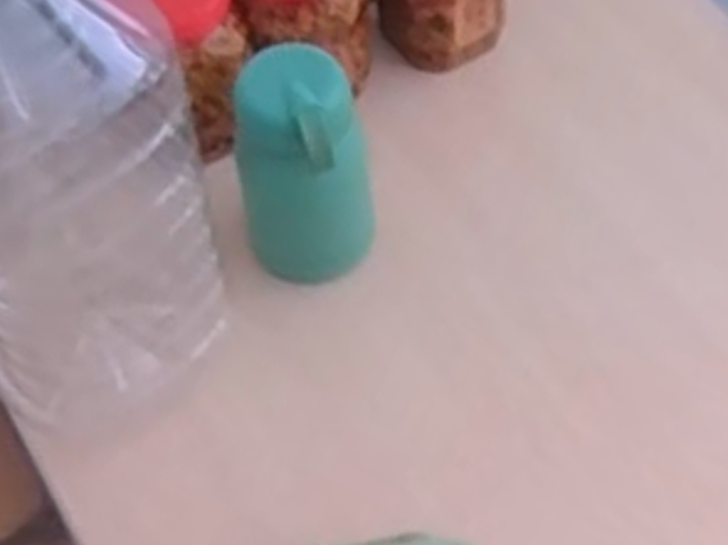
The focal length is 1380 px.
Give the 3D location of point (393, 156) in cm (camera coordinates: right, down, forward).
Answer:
(2.0, -7.6, 92.1)

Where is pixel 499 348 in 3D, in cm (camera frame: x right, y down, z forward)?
(8.1, 4.6, 82.4)

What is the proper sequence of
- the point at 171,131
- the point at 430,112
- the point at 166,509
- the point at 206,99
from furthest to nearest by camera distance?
the point at 430,112 → the point at 206,99 → the point at 166,509 → the point at 171,131

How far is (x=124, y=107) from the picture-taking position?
2.100 feet

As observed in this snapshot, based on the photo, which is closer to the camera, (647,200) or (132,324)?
(132,324)

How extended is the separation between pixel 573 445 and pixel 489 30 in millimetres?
297

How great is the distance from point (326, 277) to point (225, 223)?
73mm

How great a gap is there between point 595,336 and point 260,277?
0.673 feet

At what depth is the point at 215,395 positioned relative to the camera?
783 mm

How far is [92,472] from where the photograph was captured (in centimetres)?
76.5

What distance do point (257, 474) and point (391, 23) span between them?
0.337m

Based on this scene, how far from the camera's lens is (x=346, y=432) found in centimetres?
77.7

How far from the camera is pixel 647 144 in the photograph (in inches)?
35.68

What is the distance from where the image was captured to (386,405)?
0.793m

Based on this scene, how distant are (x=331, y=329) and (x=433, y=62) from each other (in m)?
0.222

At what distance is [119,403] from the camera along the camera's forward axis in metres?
0.780

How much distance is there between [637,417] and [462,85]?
0.934 feet

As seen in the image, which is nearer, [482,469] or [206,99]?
[482,469]

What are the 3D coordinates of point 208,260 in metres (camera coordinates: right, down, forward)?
(-0.082, -0.006, 0.735)

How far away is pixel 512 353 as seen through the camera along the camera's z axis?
82.2cm

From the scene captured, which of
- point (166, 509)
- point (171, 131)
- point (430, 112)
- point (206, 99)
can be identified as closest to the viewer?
point (171, 131)

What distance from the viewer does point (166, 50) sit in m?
0.647
